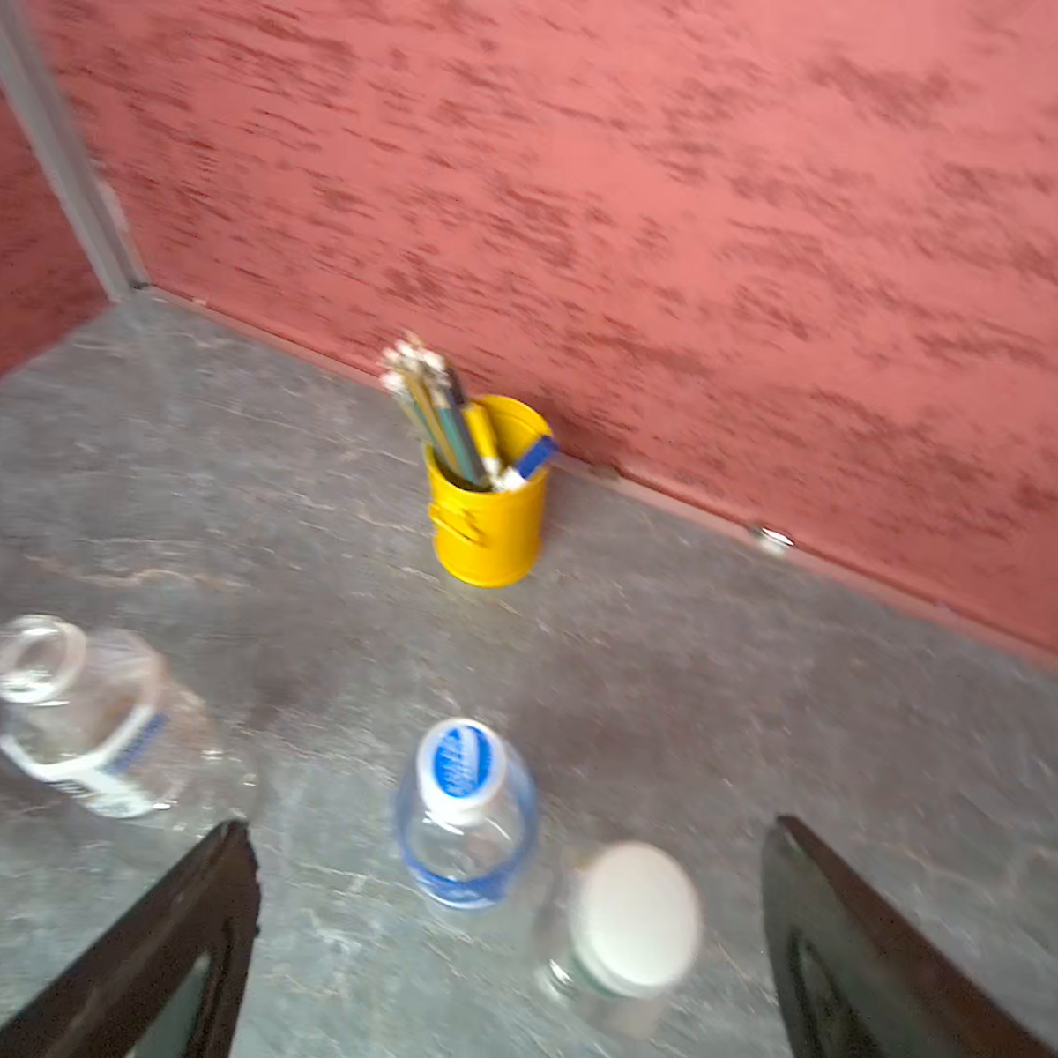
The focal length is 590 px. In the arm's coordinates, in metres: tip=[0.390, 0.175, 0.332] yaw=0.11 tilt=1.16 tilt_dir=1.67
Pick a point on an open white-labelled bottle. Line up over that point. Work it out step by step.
Open white-labelled bottle: at (85, 725)
Going straight down, the gripper lands at: (489, 997)
Offset right in the image ≈ -0.172 m
Offset up in the image ≈ 0.073 m
Image right, in the arm's axes = (cos(yaw), sin(yaw)) = (cos(0.11), sin(0.11)) = (0.994, 0.110)
Image up, in the arm's axes = (-sin(yaw), cos(yaw)) = (-0.110, 0.994)
Move = offset right * image right + offset up * image up = -0.172 * (0.994, 0.110) + 0.073 * (-0.110, 0.994) = (-0.179, 0.054) m
New position = tip + move = (0.390, 0.175) + (-0.179, 0.054) = (0.211, 0.229) m
Distance to move = sqrt((-0.179)^2 + 0.054^2) = 0.187 m
Lined up to begin with (within 0.02 m)? 0.187 >= 0.02, so no
